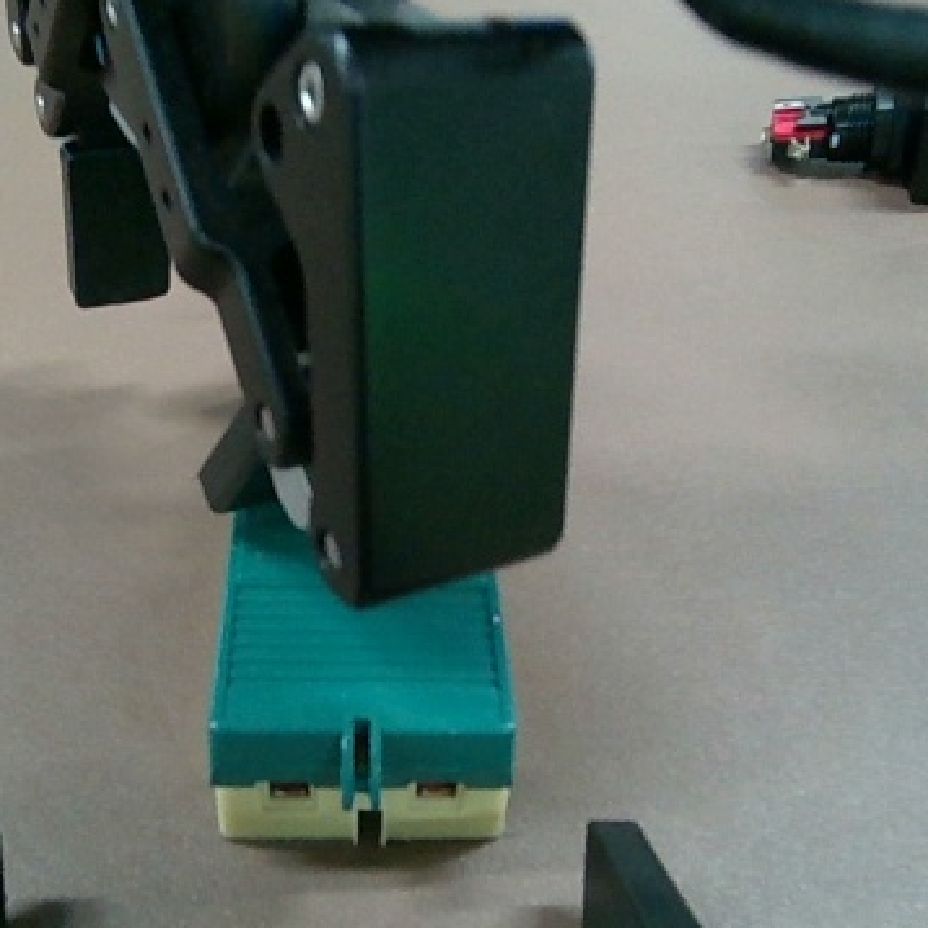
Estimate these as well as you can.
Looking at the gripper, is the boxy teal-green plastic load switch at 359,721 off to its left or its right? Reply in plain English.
Right, I think.
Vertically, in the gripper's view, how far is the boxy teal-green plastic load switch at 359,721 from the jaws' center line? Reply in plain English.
Should be 3.4 centimeters up.
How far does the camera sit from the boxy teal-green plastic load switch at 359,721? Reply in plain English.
About 14.0 centimeters.
